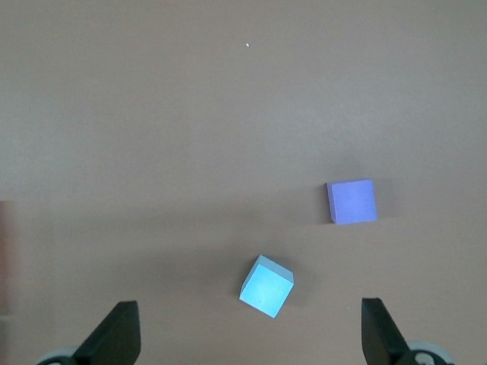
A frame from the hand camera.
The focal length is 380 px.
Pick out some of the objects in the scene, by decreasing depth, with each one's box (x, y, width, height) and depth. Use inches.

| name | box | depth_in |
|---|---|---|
| blue cube | [240, 255, 54, 63] | 21.6 |
| blue cube | [327, 179, 51, 45] | 21.5 |

